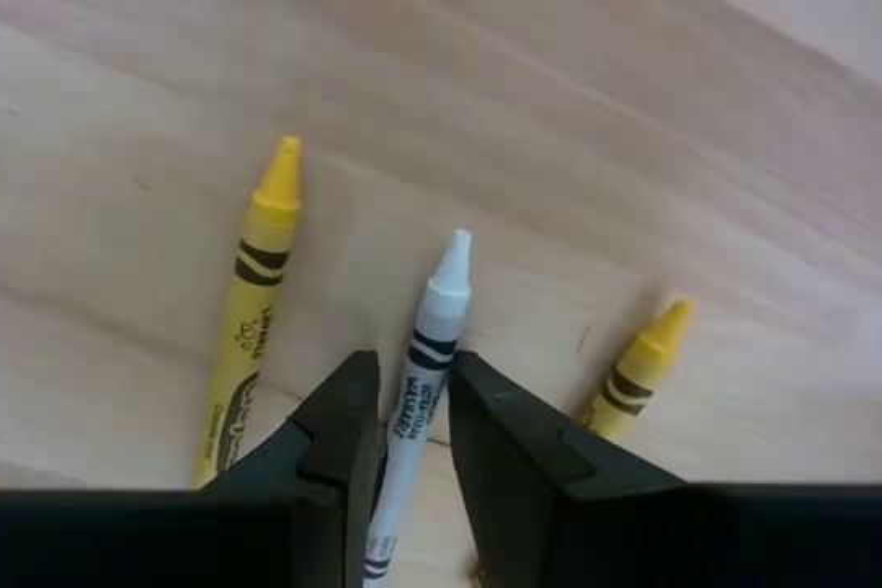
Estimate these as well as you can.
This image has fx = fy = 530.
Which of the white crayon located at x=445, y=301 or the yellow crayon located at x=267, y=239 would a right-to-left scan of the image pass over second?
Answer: the yellow crayon
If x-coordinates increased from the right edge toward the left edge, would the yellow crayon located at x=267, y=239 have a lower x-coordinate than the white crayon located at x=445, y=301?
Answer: no
